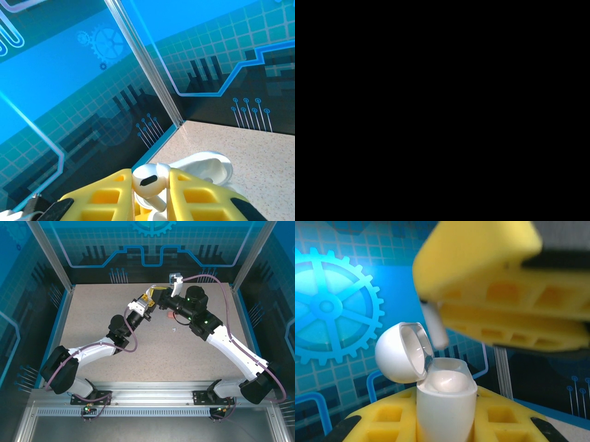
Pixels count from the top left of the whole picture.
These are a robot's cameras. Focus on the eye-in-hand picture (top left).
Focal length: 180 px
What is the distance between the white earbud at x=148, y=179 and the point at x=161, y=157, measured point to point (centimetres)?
~70.3 cm
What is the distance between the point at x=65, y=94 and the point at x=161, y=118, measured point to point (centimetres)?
~45.8 cm
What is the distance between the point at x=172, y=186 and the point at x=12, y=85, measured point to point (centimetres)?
~65.9 cm
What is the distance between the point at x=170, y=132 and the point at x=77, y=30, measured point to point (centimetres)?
~60.2 cm
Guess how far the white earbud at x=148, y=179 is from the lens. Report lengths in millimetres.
~83 mm
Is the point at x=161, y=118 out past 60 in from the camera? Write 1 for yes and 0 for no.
0
